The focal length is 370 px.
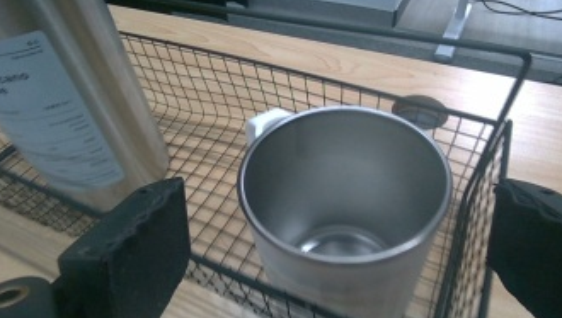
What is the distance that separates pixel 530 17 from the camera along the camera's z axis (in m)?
1.67

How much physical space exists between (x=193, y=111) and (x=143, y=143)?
0.09m

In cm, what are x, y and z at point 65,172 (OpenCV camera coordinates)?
(-13.7, 0.9, 24.6)

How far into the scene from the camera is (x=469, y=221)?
23.5 cm

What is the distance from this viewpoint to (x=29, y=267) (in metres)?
0.26

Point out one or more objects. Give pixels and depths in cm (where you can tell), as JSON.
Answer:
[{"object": "tall steel tumbler", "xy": [55, 80], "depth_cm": 20.5}, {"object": "wire basket", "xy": [491, 182]}]

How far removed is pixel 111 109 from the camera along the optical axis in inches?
9.28

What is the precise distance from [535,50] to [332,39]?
852 mm

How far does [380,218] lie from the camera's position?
22.3cm

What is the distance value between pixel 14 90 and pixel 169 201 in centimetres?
16.9

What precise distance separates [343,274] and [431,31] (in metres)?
1.75

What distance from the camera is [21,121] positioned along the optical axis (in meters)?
0.22

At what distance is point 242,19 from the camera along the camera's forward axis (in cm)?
186.0

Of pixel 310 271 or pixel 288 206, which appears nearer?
pixel 310 271

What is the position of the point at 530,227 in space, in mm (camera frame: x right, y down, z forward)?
(54, 15, 75)

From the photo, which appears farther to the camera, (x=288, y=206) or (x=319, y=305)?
(x=288, y=206)

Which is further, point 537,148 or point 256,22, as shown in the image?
point 256,22

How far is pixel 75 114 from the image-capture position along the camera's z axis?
0.22 meters
